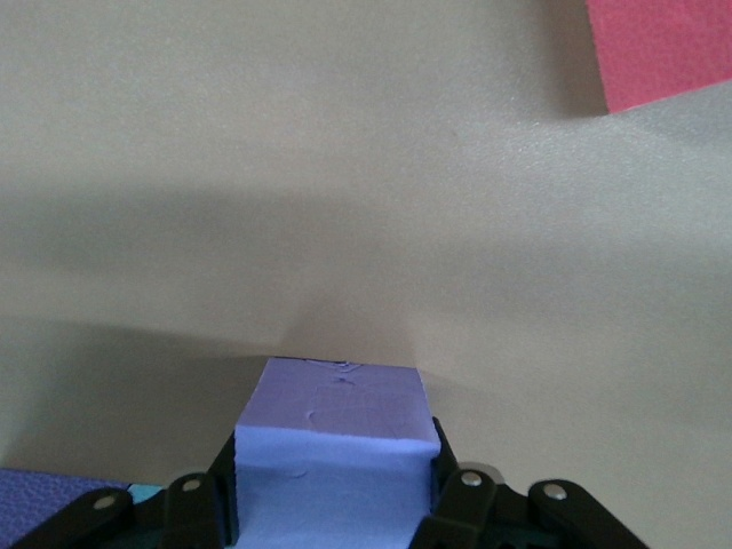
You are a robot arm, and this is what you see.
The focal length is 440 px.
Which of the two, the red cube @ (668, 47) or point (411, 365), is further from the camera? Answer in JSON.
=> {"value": "point (411, 365)"}
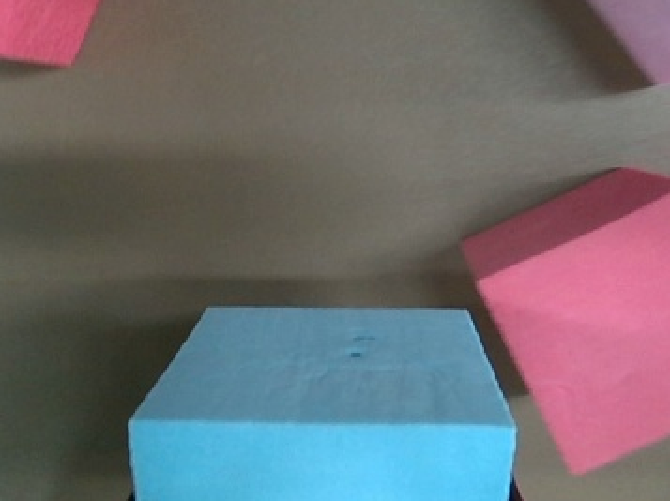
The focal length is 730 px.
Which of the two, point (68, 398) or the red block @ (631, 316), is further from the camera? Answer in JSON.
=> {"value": "point (68, 398)"}
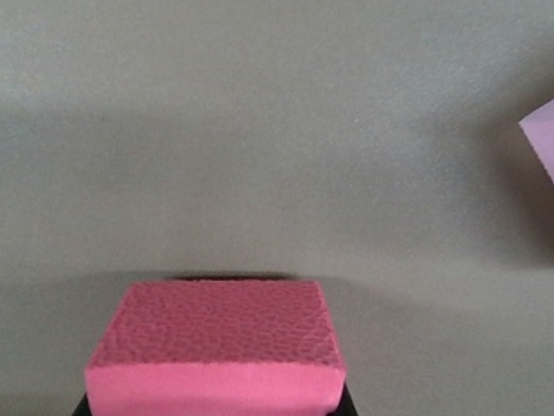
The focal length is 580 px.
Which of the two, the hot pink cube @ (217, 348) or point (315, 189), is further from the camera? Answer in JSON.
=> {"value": "point (315, 189)"}
